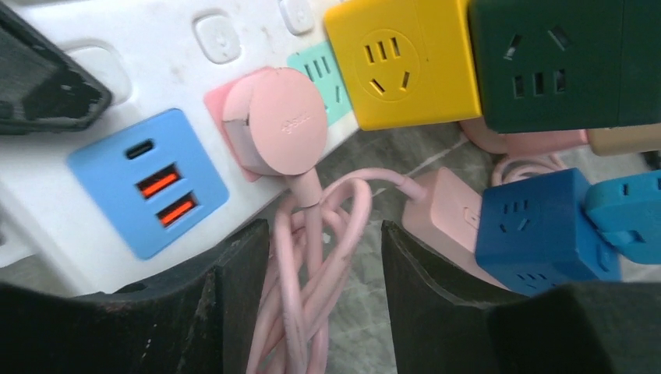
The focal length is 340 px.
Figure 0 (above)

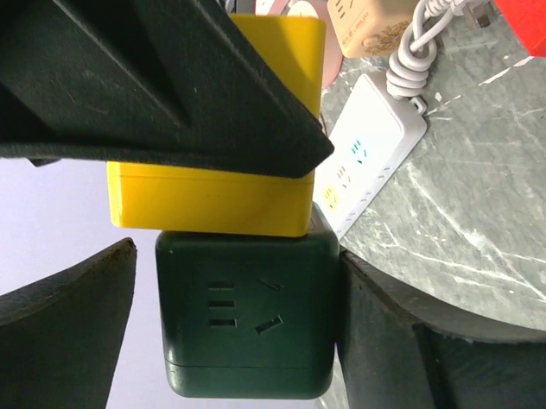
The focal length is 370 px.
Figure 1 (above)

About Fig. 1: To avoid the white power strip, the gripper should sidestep left.
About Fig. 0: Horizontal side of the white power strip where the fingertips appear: right
